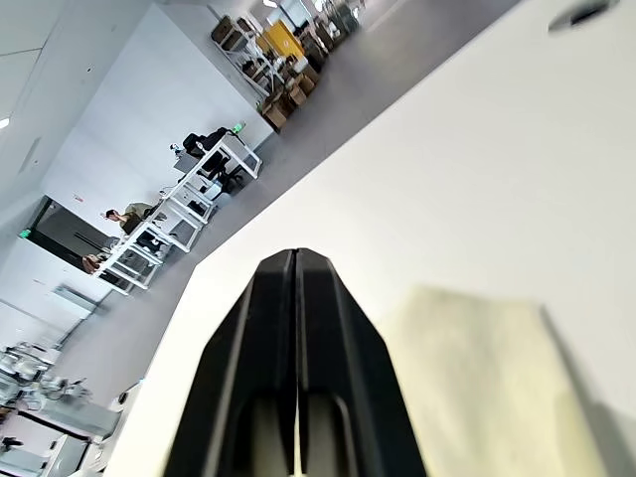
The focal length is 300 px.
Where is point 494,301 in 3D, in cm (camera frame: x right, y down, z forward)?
(10.7, 3.0, 18.3)

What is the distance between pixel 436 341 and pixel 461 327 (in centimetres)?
1.8

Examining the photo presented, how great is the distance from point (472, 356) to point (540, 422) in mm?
44

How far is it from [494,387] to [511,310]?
0.149 ft

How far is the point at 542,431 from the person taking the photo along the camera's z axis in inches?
5.02

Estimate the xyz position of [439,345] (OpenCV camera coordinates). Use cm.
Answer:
(7.7, 5.9, 18.9)

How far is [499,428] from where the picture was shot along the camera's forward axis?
0.139m

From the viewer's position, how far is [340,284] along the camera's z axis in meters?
0.072

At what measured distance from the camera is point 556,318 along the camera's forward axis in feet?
0.505

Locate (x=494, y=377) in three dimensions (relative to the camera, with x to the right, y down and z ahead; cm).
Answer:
(9.1, 6.4, 15.5)

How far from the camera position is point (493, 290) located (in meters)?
0.188

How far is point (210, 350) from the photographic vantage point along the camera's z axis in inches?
2.44

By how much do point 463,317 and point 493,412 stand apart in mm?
58

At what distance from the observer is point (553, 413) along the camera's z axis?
12.9 centimetres

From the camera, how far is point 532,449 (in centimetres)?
12.6

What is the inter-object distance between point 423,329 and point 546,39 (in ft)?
1.173

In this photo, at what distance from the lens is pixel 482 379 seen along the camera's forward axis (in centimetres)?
15.8
